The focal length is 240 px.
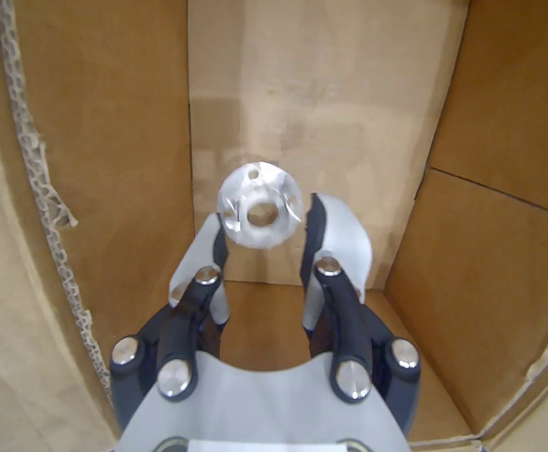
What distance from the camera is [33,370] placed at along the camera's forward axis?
83 millimetres

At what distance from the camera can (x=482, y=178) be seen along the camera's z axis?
15.0cm

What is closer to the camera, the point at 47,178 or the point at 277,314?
the point at 47,178

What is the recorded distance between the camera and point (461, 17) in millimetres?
155

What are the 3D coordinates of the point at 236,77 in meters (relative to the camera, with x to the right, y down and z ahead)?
(-0.030, -0.115, 0.174)

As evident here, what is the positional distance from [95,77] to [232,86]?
114mm

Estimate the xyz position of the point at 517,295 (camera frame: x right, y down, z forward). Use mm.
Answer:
(138, 40, 124)

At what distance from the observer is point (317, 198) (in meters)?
0.12

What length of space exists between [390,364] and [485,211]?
0.14 m

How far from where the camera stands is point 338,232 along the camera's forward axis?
4.08 inches

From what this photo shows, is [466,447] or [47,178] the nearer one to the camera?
[47,178]

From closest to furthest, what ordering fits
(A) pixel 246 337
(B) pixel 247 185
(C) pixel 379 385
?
(C) pixel 379 385 → (B) pixel 247 185 → (A) pixel 246 337

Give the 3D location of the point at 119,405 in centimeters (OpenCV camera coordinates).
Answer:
(-4.1, 4.8, 6.0)

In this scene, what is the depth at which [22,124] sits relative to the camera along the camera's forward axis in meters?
0.06

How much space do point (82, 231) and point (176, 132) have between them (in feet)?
0.35

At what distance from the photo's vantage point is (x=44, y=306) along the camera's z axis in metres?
0.07

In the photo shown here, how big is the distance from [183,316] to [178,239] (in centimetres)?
12.9

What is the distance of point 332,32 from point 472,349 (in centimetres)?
24.5

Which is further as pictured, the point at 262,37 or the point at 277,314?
the point at 277,314

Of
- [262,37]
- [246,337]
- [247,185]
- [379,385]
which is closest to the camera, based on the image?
[379,385]

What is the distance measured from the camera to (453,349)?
0.17 metres

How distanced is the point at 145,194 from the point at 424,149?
22.4 centimetres

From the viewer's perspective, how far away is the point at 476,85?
0.501 feet
